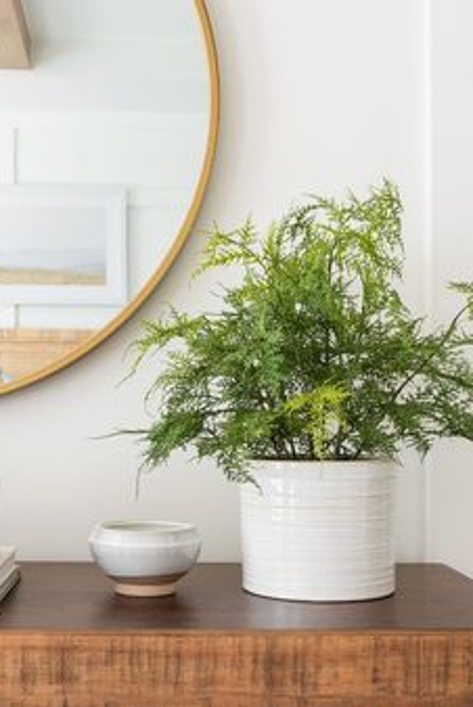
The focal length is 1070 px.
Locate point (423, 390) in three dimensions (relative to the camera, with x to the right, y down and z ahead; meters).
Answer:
(0.24, 0.05, 1.43)

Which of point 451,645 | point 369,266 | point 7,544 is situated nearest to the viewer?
point 451,645

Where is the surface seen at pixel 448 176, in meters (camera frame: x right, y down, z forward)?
(0.32, -0.26, 1.62)

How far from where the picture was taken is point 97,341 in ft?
5.13

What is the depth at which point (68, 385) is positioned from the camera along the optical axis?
5.25ft

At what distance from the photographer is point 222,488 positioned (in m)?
1.61

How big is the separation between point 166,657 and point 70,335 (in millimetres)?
599

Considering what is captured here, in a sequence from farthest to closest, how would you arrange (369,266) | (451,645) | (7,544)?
(7,544) > (369,266) > (451,645)

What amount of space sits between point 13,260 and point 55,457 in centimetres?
30

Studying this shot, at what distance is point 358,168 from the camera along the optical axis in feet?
5.35

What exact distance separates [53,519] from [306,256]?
60 cm

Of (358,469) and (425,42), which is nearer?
(358,469)

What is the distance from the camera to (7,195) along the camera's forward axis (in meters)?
1.57

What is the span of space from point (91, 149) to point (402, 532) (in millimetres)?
736

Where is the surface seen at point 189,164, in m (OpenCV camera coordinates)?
(-0.07, -0.28, 1.59)

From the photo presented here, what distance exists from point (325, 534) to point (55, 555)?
0.51m

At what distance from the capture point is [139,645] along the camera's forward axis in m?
1.11

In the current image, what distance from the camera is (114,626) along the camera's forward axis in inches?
44.9

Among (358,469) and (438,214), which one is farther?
(438,214)

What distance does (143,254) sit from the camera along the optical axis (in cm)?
158

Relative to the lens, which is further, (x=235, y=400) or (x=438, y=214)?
(x=438, y=214)

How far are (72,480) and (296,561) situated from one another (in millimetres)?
462

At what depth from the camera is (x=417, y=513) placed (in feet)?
5.34
